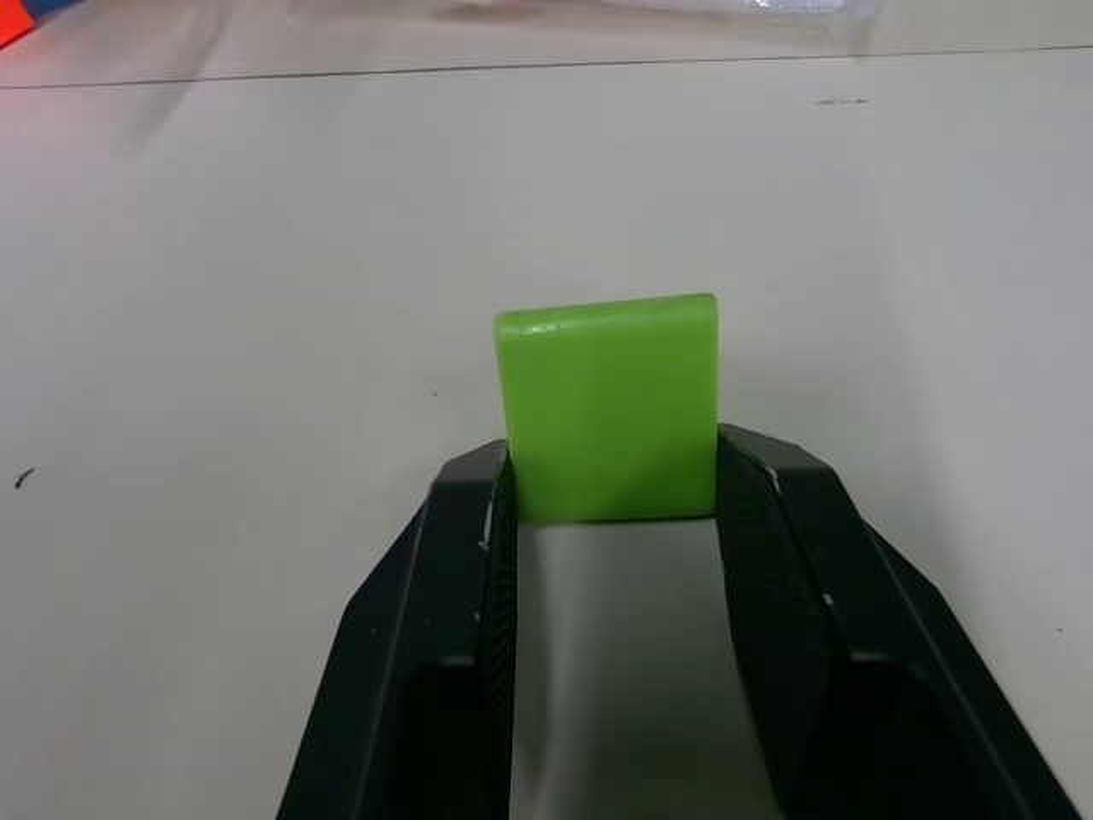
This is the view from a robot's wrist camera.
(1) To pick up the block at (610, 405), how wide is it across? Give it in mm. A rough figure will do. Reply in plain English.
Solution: roughly 28 millimetres
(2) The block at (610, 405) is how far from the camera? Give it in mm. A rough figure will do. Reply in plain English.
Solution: The camera is 89 millimetres from the block at (610, 405).
